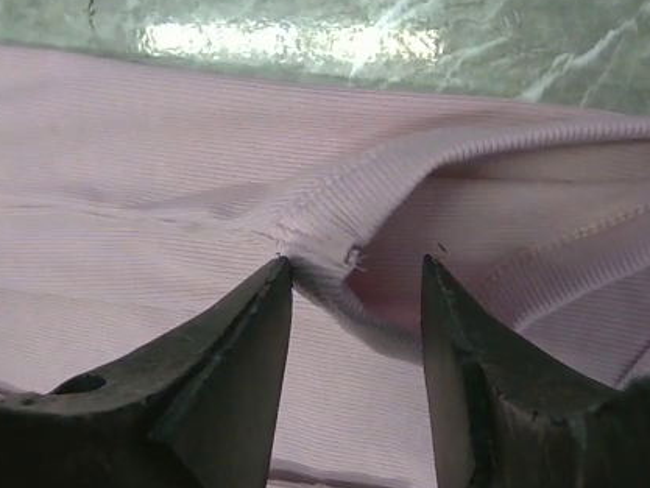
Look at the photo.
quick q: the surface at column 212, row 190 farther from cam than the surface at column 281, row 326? Yes.
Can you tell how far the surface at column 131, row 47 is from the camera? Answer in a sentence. The range from the camera to the surface at column 131, row 47 is 19.5 cm.
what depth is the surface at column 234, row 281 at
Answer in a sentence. Seen from the camera, the surface at column 234, row 281 lies at a depth of 19.1 cm.
